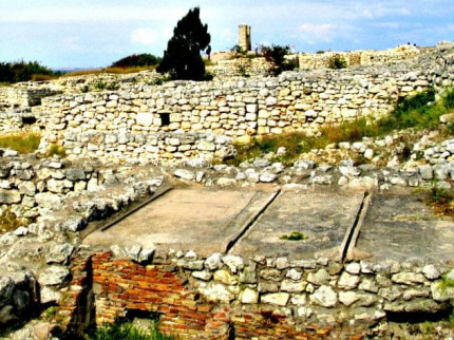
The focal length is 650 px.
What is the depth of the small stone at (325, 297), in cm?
558.2
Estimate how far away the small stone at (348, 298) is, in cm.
552.7
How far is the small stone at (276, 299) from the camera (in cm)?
571.5
